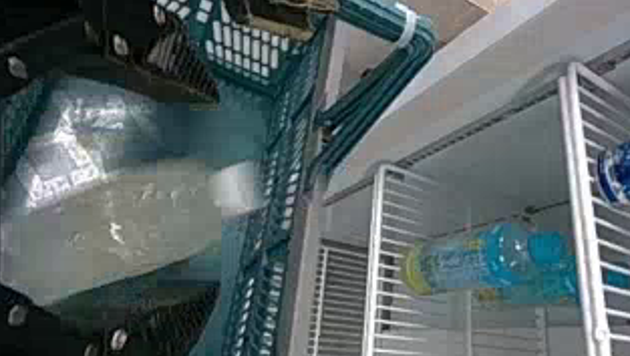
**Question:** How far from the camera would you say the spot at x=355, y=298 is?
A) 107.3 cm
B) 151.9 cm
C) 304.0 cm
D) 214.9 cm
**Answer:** A

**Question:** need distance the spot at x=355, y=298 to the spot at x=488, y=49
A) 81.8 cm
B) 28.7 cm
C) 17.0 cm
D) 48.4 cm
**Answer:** A

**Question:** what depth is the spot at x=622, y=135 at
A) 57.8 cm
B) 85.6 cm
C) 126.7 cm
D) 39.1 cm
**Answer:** D

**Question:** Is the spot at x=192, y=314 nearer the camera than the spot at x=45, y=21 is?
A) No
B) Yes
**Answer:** A

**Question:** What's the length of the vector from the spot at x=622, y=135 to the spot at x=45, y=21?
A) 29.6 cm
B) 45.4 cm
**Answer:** B

